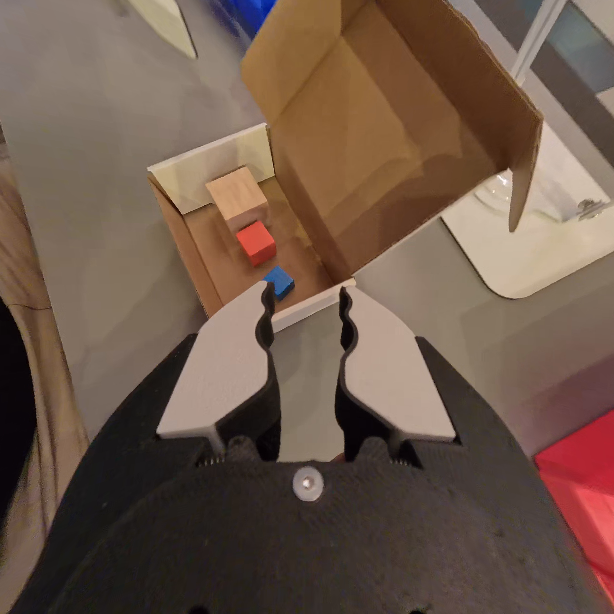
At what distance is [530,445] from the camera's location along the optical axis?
21.5 cm

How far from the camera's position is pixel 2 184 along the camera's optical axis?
0.922 feet

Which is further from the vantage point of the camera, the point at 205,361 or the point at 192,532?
the point at 205,361

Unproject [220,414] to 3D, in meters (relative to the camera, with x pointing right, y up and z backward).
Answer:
(-0.022, -0.027, -0.065)

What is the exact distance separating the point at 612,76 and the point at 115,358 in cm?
62.6

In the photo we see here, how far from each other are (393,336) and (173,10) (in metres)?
0.209

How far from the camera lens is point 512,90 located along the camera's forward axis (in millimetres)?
98

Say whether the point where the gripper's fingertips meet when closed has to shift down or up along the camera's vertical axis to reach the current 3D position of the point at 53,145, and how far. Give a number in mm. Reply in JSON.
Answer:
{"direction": "up", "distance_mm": 159}

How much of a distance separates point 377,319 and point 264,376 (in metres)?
0.049

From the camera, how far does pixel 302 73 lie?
178 mm

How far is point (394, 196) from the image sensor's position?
16.7 centimetres

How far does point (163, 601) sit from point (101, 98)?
0.422 metres

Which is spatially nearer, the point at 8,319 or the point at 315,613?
the point at 315,613

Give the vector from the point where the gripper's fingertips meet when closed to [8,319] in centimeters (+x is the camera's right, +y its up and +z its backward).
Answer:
(-27.1, -2.1, -9.0)

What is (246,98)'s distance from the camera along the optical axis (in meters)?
0.289

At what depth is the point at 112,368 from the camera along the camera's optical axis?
221 millimetres

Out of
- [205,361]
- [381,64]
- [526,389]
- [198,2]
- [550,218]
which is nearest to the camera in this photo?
[205,361]

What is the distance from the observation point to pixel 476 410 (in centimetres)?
6.8

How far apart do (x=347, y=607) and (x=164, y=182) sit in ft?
0.856

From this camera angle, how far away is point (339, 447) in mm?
212

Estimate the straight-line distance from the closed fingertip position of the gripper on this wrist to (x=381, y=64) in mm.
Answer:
147

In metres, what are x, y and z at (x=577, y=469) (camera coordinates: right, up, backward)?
(0.183, -0.110, -0.174)

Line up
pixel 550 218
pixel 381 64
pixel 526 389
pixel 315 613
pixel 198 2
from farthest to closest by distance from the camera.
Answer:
pixel 198 2
pixel 550 218
pixel 526 389
pixel 381 64
pixel 315 613

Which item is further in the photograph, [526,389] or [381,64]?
[526,389]

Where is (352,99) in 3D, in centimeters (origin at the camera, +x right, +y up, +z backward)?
(3.0, 13.8, -17.2)

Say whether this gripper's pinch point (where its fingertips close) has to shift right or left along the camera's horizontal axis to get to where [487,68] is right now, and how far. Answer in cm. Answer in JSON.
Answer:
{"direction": "right", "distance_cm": 7.3}

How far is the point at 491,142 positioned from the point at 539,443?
0.237 m
